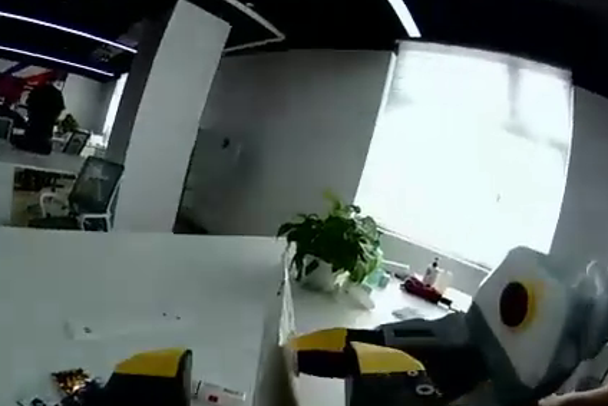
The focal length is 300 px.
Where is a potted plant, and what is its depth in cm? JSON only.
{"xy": [337, 244], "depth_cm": 105.7}
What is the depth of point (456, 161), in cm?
212.5
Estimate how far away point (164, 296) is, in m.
0.755
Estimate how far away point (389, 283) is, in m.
1.453
